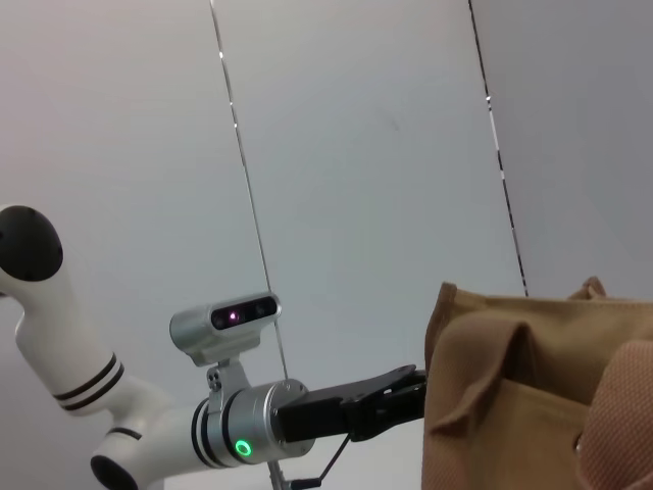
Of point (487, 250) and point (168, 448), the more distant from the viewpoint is point (487, 250).
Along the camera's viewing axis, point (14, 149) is 84.4 cm out.
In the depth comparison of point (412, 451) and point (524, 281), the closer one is point (412, 451).
